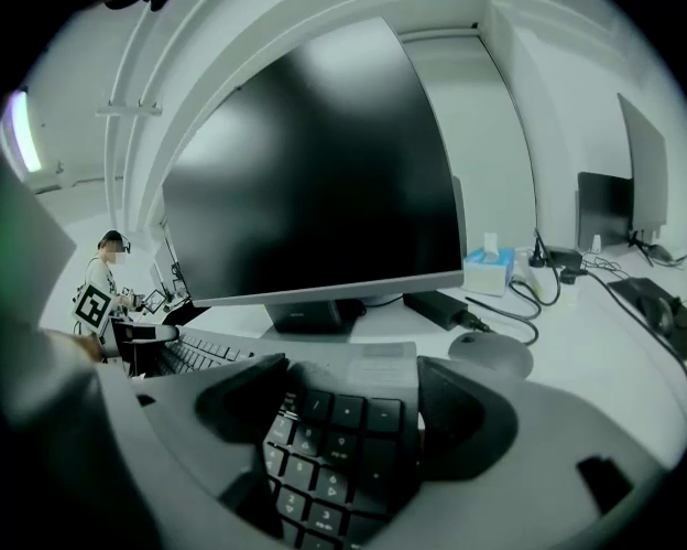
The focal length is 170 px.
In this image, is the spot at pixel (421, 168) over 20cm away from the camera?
no

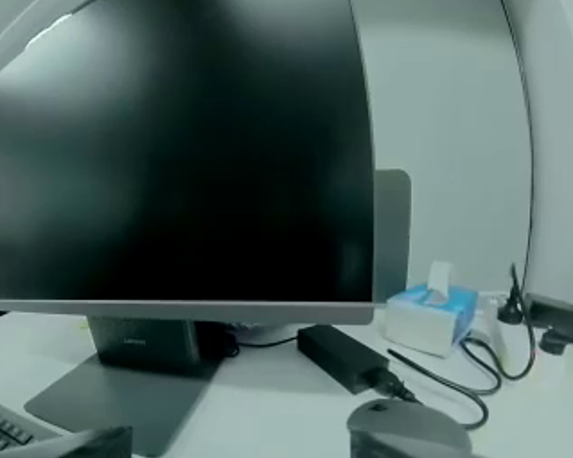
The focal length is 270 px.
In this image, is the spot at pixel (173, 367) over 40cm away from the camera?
no

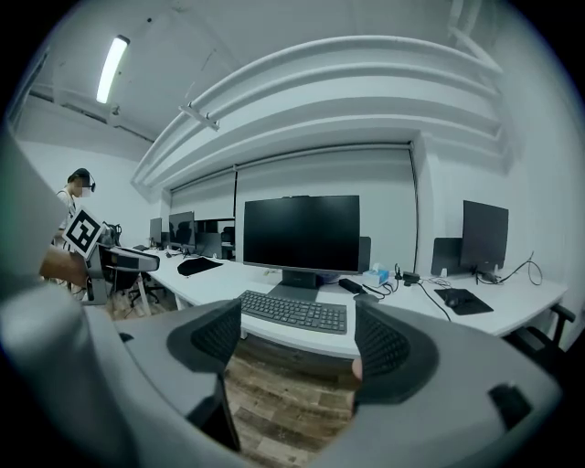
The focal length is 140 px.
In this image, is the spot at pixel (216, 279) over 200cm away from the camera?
no

